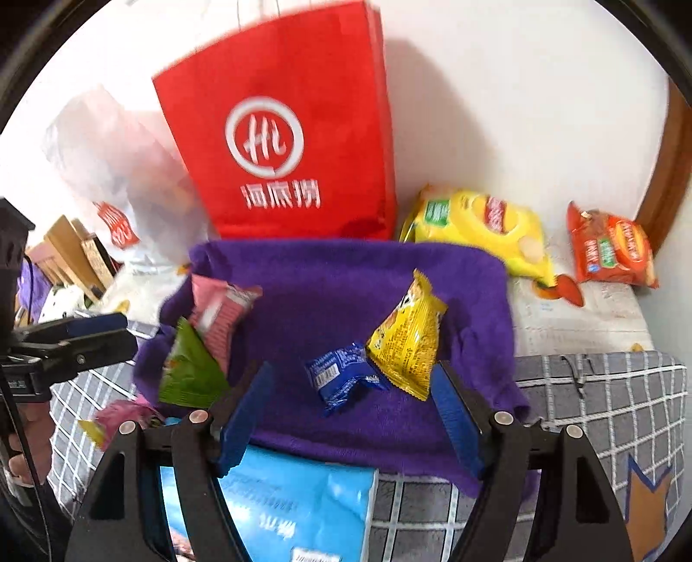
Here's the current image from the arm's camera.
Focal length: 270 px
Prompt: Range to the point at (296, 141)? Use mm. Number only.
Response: 208

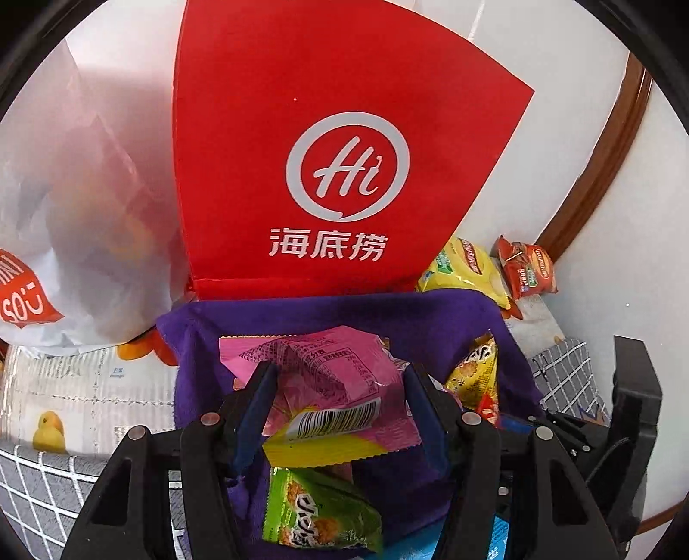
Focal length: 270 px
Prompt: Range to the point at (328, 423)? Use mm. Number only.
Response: 95

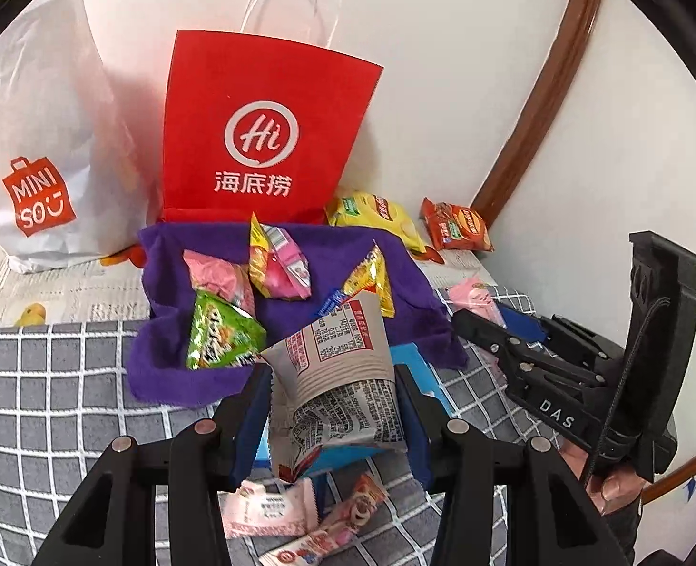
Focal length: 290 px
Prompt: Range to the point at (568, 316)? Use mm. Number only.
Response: 513

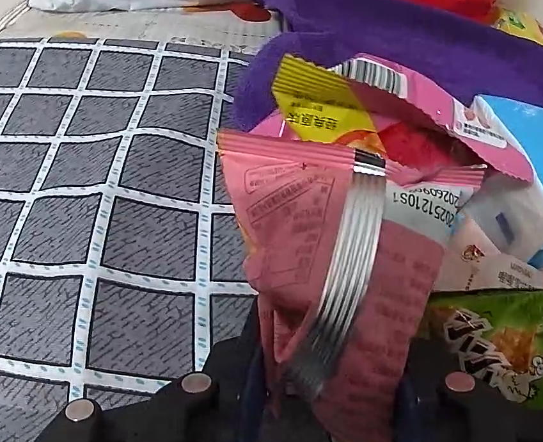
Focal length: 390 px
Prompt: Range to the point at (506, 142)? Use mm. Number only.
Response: 136

